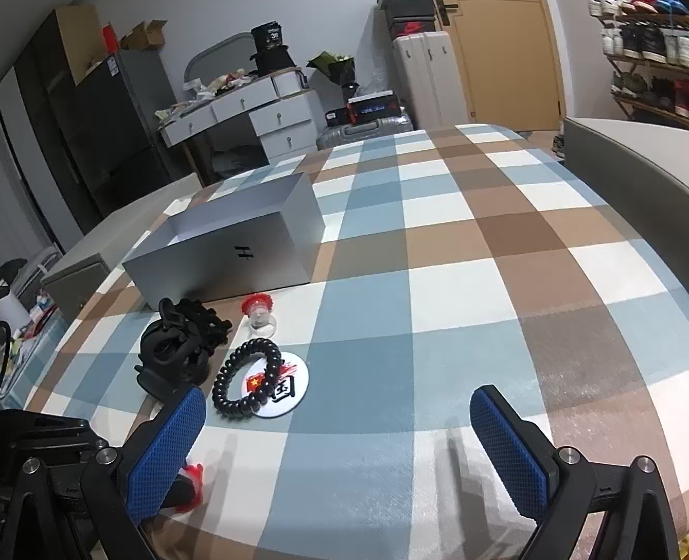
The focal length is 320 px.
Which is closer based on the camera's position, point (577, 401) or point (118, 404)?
point (577, 401)

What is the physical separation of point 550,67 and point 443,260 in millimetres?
2411

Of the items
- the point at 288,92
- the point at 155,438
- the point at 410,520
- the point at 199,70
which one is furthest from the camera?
the point at 199,70

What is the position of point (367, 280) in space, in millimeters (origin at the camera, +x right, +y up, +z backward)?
(17, -1, -232)

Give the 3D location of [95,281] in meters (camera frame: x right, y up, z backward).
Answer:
(-0.489, 0.003, -0.485)

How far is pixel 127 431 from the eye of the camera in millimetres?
168

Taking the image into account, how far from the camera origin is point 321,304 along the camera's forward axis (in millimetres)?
224

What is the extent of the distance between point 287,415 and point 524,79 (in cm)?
244.6

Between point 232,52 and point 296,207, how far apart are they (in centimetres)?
215.1

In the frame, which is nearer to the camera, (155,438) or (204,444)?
(155,438)

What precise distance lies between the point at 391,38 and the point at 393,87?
353 millimetres

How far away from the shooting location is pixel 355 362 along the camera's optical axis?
17.5 centimetres

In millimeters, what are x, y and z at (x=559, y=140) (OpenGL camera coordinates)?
(1223, 814, -1379)

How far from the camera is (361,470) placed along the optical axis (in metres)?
0.122

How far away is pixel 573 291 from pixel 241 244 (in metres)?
0.238

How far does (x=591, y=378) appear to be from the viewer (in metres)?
0.117

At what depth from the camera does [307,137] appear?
1.650m

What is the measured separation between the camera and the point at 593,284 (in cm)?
16.2

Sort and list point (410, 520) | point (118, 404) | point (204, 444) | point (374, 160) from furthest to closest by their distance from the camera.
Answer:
point (374, 160)
point (118, 404)
point (204, 444)
point (410, 520)

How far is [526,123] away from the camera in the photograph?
1821 mm

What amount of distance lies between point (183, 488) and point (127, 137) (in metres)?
2.283

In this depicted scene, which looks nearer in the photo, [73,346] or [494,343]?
[494,343]

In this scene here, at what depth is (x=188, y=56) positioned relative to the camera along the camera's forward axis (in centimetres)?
167.1
